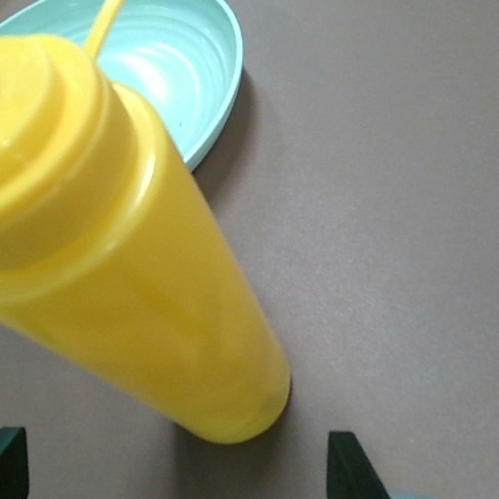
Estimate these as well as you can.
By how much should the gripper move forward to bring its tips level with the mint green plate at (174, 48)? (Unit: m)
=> Approx. 0.160 meters.
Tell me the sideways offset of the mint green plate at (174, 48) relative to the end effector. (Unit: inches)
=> Left by 0.5 inches.
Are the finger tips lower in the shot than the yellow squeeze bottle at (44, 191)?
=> Yes.
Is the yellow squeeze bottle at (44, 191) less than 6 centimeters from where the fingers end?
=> No.
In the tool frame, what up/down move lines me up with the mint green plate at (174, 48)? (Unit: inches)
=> Up by 6.5 inches.
